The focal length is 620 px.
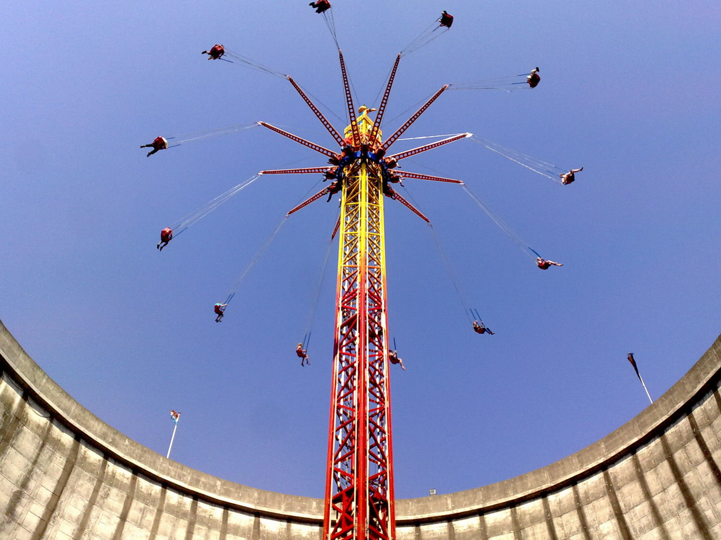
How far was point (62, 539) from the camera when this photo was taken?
30.4 m

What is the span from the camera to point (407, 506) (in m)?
38.9

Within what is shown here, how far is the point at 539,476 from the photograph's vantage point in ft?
121

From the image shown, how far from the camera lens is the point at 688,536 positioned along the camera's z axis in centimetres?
2968

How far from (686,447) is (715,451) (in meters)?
1.86

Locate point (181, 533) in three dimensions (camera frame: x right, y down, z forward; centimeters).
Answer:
(-1010, 1491, 3501)

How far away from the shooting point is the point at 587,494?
3494 cm

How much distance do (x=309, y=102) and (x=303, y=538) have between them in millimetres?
28280

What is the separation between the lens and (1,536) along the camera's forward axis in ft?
91.9

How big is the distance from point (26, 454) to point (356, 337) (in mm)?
17784

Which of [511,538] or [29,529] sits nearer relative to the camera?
[29,529]

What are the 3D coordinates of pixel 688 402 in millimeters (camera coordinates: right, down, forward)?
(16917, 6812, 31695)

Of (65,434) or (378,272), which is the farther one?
(378,272)

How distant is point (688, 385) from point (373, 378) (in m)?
16.5

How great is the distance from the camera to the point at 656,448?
32901 millimetres

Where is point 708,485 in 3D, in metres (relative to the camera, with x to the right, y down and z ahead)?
(16.75, 10.40, 29.61)

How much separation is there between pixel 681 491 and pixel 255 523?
23639 mm

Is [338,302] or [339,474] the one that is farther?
[338,302]

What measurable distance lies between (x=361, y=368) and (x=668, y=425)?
16.6 meters

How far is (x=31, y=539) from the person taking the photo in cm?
2927

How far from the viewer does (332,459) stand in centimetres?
3153
